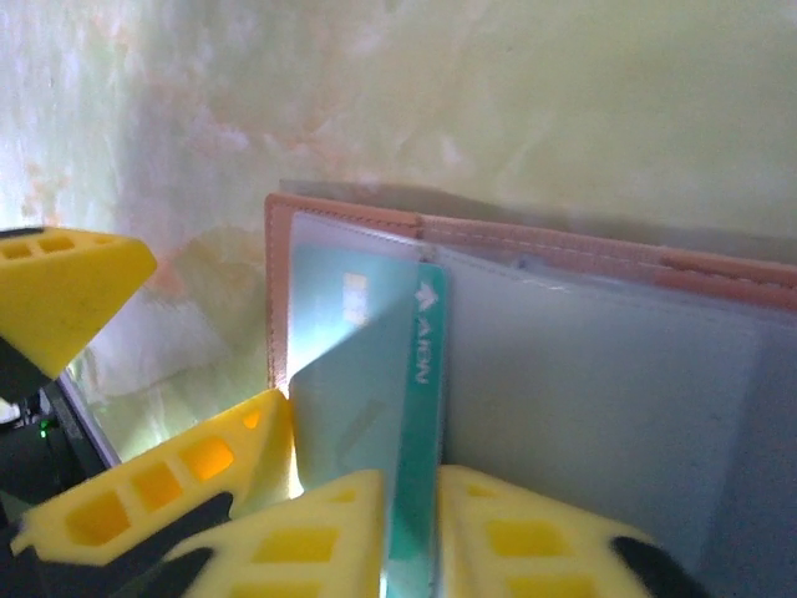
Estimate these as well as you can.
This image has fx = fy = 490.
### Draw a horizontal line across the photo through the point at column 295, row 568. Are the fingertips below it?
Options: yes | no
no

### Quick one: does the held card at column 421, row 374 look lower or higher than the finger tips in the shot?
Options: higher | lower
higher

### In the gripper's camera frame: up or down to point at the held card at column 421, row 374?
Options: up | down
up

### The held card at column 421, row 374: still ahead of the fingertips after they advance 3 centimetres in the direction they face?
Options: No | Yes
No

